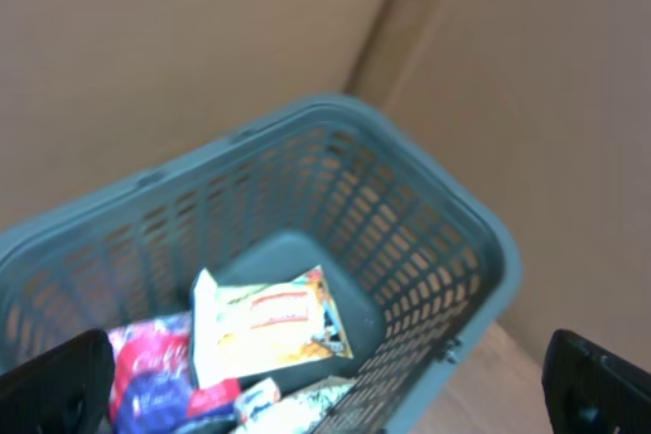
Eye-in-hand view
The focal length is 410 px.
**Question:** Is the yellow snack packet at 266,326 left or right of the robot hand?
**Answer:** I'd say left.

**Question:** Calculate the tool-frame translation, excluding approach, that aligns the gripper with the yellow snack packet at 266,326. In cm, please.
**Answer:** Shift 6.8 centimetres to the left and 28.3 centimetres down.

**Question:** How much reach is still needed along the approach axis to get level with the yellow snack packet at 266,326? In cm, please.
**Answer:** Approximately 32.2 centimetres.

